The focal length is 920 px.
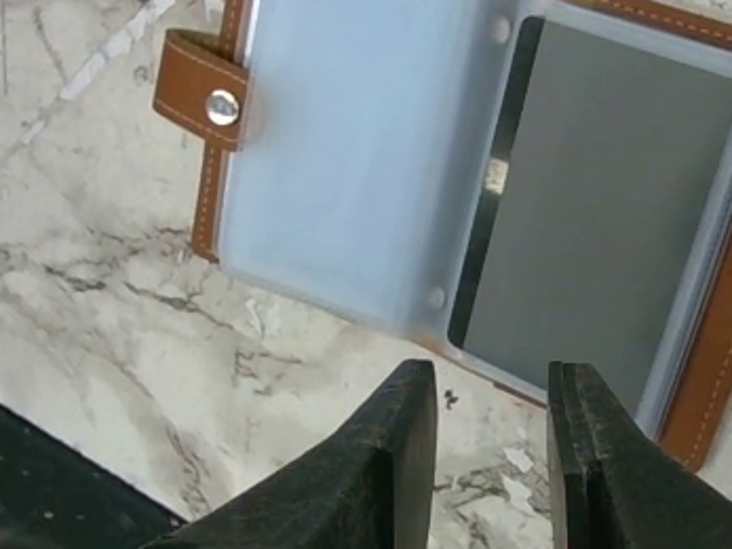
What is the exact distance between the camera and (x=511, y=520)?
0.826 feet

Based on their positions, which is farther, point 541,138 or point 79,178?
point 79,178

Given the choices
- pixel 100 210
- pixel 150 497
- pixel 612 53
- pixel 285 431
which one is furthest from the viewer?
pixel 150 497

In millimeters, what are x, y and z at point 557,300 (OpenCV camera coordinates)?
(46, 6, 215)

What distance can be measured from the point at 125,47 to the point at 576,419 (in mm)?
230

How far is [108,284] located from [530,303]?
0.166 m

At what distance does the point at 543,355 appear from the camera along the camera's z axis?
0.220 metres

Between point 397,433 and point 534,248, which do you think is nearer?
point 397,433

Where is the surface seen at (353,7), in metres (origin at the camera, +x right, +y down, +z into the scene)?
(-0.002, -0.065, 0.227)

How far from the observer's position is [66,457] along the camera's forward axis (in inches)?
14.53

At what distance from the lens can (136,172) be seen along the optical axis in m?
0.309

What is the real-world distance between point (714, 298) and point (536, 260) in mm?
43

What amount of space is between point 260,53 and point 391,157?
0.045m

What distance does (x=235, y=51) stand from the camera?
0.249 metres

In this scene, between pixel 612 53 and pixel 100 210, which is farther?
pixel 100 210

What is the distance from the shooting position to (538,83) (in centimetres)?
20.5

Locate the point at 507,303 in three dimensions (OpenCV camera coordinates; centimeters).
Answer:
(3.5, 0.7, 22.3)

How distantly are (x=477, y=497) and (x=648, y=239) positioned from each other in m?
0.097

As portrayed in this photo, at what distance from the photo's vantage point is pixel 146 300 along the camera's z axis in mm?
321

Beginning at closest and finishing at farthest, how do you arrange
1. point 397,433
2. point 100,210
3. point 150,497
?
point 397,433 < point 100,210 < point 150,497

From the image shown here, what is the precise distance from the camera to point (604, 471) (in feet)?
0.301

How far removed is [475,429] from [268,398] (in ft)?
0.245

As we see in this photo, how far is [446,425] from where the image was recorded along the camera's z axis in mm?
258
